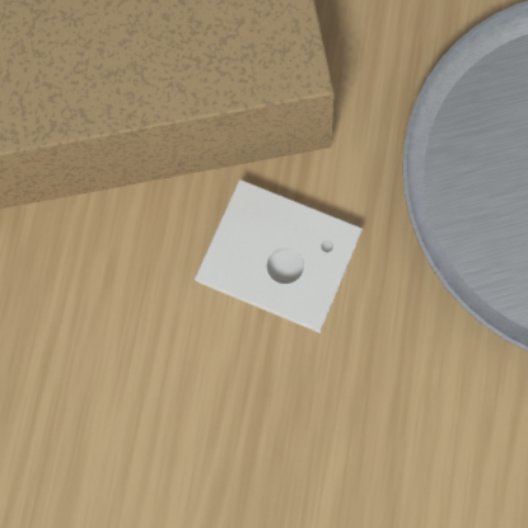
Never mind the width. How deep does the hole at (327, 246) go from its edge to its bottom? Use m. 0.003 metres
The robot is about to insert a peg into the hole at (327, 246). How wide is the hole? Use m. 0.006 metres
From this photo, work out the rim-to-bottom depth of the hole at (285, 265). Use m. 0.008 metres
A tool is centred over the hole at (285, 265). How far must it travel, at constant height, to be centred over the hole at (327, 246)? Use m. 0.021 metres
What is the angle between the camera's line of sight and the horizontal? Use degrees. 79 degrees
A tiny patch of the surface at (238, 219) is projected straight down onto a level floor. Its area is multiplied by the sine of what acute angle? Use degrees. 90 degrees
